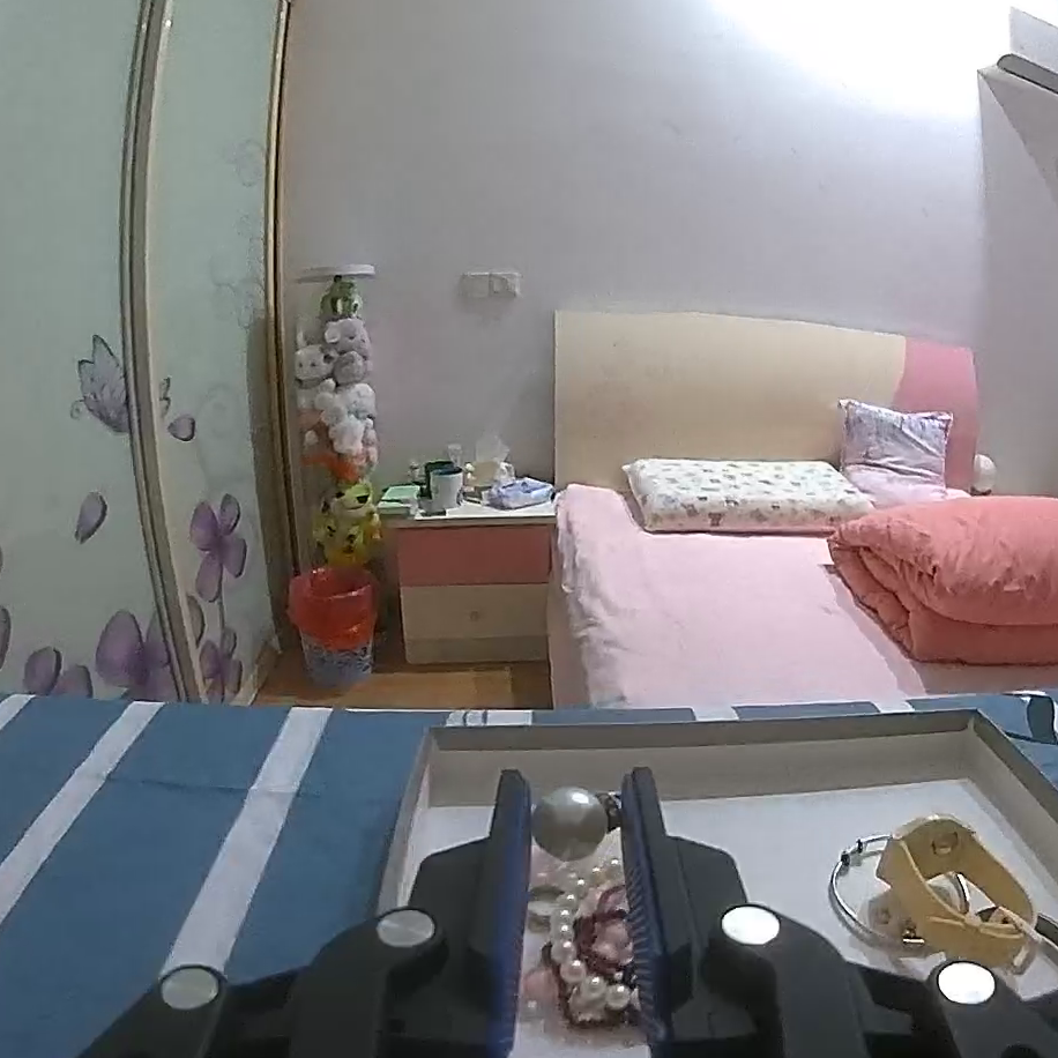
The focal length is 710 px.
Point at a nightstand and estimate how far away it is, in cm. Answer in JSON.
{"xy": [475, 583], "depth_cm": 199.1}
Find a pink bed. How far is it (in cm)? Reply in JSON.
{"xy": [693, 604], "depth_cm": 140.3}
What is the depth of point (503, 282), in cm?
200.1
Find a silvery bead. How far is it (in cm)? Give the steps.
Location: (574, 822)
Opposite edges: (544, 850), (594, 793)
Span in the image = √((594 − 544)² + (850 − 793)²) = 76 px
Real span ≈ 1.3 cm
Depth = focal length × real span / span in the image = 710 × 1.3 / 76 = 12.1 cm
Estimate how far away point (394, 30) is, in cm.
163.6
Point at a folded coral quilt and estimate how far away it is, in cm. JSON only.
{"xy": [1007, 583], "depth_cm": 109.6}
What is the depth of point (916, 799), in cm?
35.4
